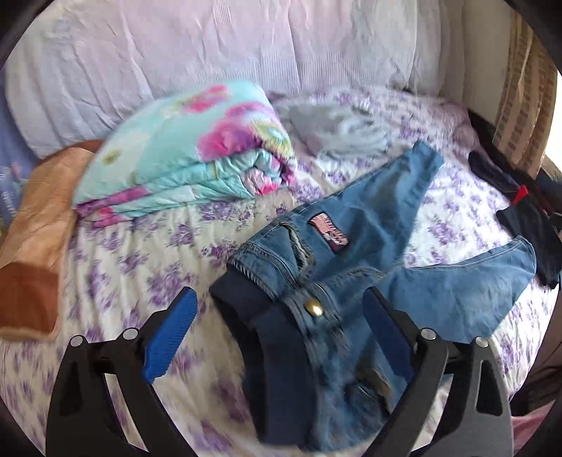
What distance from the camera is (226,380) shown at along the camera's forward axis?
0.188 metres

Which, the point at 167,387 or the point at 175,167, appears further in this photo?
the point at 175,167

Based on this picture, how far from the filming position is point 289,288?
232 millimetres

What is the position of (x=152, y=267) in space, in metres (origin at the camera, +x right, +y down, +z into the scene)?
(-0.185, 0.054, 0.274)

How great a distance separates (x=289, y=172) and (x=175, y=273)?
0.819 feet

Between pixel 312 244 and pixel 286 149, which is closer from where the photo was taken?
pixel 312 244

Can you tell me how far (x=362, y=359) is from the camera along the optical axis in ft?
0.582

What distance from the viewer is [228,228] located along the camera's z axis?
1.073 ft

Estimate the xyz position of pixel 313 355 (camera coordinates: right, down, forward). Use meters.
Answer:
(0.031, 0.114, 0.172)

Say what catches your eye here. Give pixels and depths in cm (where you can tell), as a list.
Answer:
- folded turquoise floral quilt (197, 154): 30.7 cm
- purple-flowered sheet (141, 266): 27.3 cm
- dark knit waistband (266, 316): 19.5 cm
- brass button (313, 308): 19.4 cm
- grey garment (341, 129): 46.3 cm
- brown blanket (38, 218)

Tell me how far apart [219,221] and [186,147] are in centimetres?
13.4

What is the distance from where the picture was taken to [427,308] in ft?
0.731

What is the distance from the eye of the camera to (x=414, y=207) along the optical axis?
34.4cm

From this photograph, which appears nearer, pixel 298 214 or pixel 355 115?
pixel 298 214

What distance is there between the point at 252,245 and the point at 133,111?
2.084 feet

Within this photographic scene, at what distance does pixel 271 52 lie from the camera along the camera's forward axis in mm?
503

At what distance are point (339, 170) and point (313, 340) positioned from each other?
1.186ft

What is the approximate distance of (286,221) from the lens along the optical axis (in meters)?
0.291
